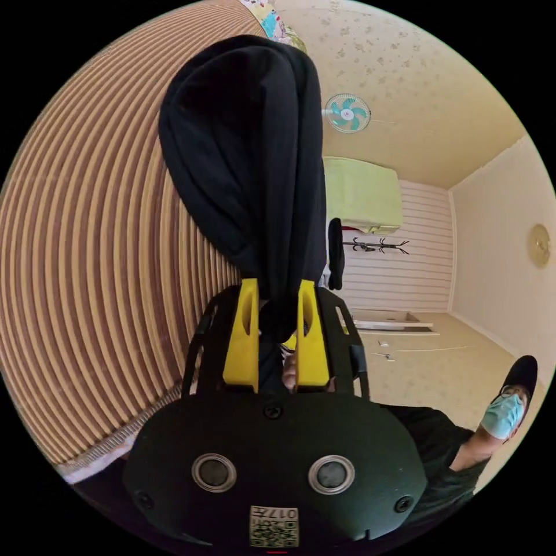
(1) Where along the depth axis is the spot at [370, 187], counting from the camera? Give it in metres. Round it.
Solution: 1.6 m
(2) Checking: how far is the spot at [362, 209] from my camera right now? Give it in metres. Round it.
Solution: 1.7 m
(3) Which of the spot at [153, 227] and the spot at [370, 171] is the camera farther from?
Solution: the spot at [370, 171]
